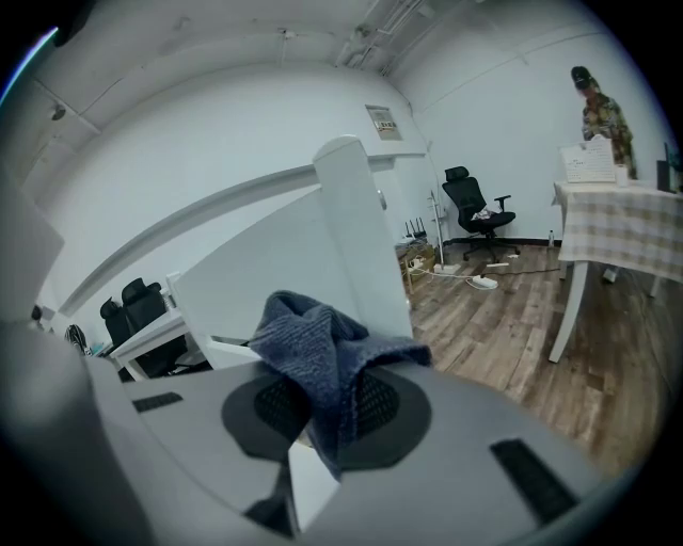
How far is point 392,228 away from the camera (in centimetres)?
195.5

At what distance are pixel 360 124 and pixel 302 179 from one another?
100.1 cm

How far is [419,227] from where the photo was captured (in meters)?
1.915

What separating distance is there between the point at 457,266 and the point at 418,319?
0.901m

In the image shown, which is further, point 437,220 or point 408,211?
point 408,211

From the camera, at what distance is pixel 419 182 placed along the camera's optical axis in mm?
1956

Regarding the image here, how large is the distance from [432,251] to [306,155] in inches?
68.42

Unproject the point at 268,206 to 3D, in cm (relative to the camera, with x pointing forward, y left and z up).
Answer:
(140.6, 62.7, 62.9)

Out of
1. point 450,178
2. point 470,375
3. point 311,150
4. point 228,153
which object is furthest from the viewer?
point 450,178

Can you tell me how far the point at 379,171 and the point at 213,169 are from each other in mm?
1792

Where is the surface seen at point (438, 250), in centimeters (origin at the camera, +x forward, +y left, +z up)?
(183.1, -130.4, 28.7)

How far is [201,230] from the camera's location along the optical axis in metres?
1.207

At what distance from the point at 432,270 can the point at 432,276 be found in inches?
5.16

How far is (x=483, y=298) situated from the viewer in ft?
3.220

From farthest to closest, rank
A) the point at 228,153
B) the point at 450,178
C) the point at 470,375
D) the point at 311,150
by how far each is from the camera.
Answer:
the point at 450,178
the point at 311,150
the point at 228,153
the point at 470,375

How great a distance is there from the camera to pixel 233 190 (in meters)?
1.201

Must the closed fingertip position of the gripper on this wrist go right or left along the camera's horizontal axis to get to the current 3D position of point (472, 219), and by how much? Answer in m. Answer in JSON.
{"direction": "right", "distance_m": 1.591}

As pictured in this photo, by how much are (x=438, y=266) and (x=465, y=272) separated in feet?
0.993

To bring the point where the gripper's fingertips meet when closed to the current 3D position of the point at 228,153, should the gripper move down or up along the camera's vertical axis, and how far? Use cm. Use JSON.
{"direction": "up", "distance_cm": 110.1}

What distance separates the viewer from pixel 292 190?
1464 mm

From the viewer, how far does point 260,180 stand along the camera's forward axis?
4.203 ft

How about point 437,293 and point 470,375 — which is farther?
point 437,293

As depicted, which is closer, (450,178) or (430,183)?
(450,178)

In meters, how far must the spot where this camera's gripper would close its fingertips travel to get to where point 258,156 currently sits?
1.660

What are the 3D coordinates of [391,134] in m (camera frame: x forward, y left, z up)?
(1.644, -0.724, 1.775)

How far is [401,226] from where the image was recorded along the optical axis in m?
1.997

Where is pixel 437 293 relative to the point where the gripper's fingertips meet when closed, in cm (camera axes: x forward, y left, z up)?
(117.7, -90.9, -13.3)
